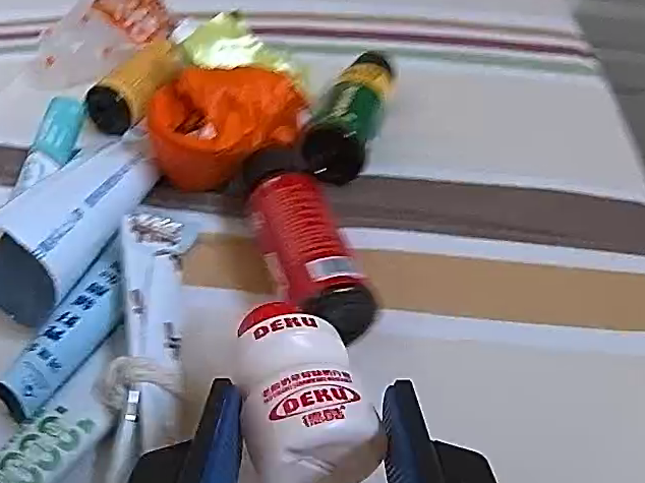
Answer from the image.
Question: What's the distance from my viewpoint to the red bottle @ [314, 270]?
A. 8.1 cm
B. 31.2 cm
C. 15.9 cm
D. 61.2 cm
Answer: C

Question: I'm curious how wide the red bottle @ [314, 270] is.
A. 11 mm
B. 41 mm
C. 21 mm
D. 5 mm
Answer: C

